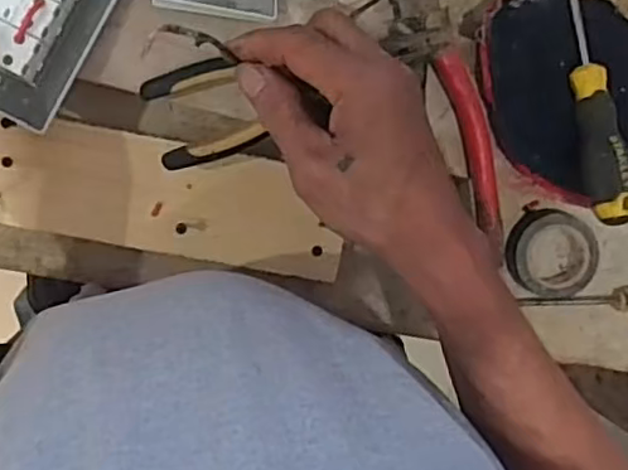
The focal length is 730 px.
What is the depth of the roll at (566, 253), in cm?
54.5
